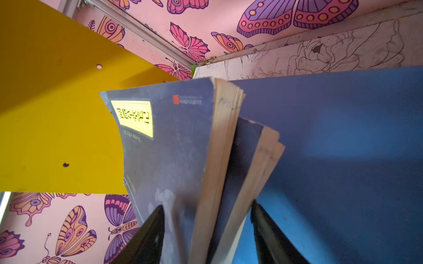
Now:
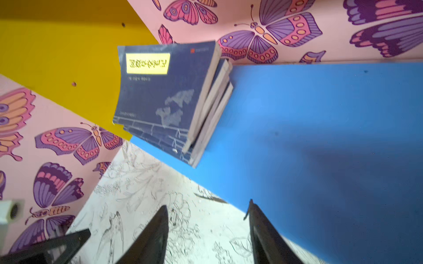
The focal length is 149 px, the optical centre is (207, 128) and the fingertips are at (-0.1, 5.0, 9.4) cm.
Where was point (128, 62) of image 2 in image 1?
[117, 111]
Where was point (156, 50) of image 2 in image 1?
[136, 95]
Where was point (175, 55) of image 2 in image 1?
[156, 104]
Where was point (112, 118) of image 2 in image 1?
[123, 180]
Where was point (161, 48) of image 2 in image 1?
[141, 93]
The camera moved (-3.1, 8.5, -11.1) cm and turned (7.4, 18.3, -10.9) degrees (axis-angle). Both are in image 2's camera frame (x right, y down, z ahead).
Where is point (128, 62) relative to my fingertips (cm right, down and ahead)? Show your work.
In image 1: (117, 111)
Lens distortion: small
Corrected for the turn = (117, 111) rotated by (-7.4, -18.3, 10.9) degrees = (41, 101)
Parallax in x = 41 − 128 = -87 px
Pixels from centre = 41 − 207 = -166 px
Depth = (focal length × move right − pixels from centre × move ahead) ÷ parallax = (149 × (-3.1) − (-166) × (-11.1)) ÷ (-87) = (-461.9 − 1842.6) ÷ (-87) = -2304.5 ÷ (-87) = 26.5 cm
Right of the camera ≈ -14.0 cm
Down from the camera ≈ -10.9 cm
Offset = (right, down, depth) − fingertips = (-14.0, -10.9, 26.5) − (-0.1, 5.0, 9.4) = (-13.9, -15.9, 17.1) cm
If I closed now, would that point be between the fingertips? no
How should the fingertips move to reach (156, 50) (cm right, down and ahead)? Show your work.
In image 1: (136, 95)
Lens distortion: small
Corrected for the turn = (136, 95) rotated by (-7.4, -18.3, 10.9) degrees = (76, 89)
Parallax in x = 76 − 156 = -80 px
Pixels from centre = 76 − 207 = -131 px
Depth = (focal length × move right − pixels from centre × move ahead) ÷ parallax = (149 × (-3.1) − (-131) × (-11.1)) ÷ (-80) = (-461.9 − 1454.1) ÷ (-80) = -1916 ÷ (-80) = 23.9 cm
Right of the camera ≈ -8.2 cm
Down from the camera ≈ -11.8 cm
Offset = (right, down, depth) − fingertips = (-8.2, -11.8, 23.9) − (-0.1, 5.0, 9.4) = (-8.1, -16.8, 14.5) cm
If I closed now, would that point be between the fingertips? no
